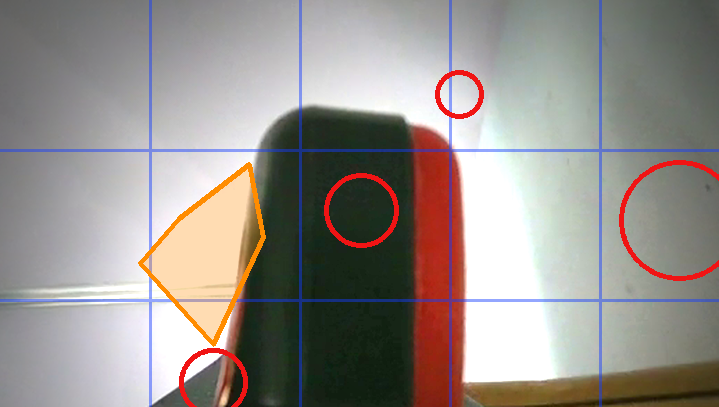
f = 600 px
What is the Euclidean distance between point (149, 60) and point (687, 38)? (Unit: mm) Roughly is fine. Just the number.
563
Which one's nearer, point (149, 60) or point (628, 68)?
point (628, 68)
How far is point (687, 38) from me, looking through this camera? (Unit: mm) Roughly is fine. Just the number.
324
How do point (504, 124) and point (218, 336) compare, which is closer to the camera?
point (504, 124)
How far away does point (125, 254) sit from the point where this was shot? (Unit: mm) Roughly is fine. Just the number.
991
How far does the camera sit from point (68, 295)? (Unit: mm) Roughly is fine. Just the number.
1056
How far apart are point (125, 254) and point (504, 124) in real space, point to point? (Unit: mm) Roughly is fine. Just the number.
659
